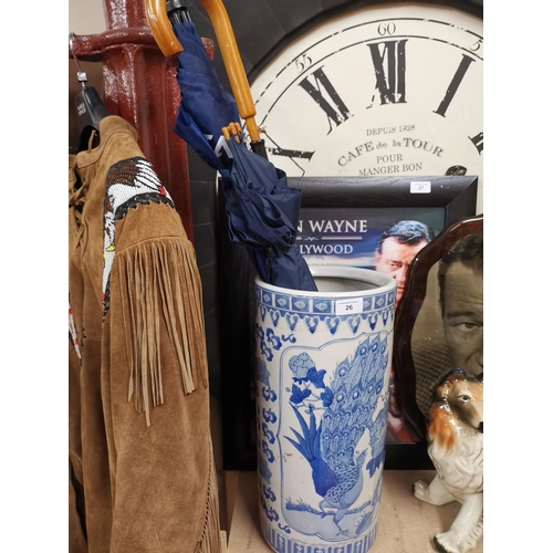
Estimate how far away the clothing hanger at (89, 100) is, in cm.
76.1
